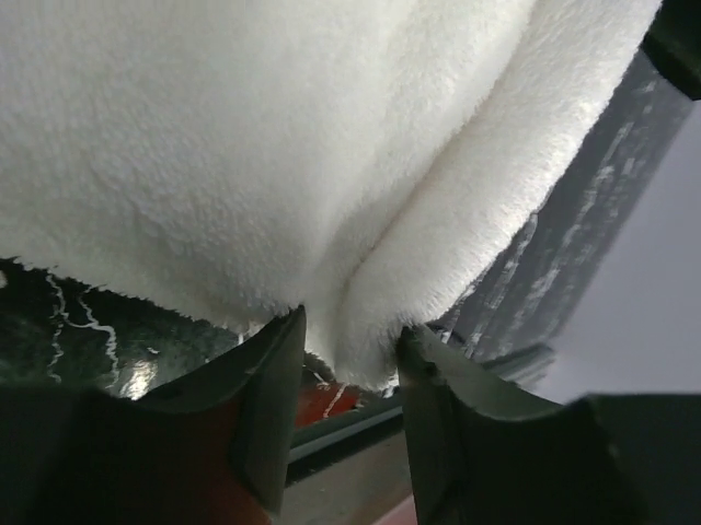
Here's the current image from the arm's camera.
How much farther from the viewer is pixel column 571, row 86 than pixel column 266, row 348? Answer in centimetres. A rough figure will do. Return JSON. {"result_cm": 4}
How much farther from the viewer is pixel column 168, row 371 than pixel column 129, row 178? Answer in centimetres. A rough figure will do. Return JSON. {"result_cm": 4}
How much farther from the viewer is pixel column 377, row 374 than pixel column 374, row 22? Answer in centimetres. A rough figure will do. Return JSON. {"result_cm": 3}
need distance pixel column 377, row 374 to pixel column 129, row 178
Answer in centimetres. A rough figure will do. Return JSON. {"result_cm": 10}
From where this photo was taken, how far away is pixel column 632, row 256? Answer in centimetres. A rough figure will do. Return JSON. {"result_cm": 64}
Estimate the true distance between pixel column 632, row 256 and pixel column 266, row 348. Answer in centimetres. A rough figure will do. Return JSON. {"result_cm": 70}
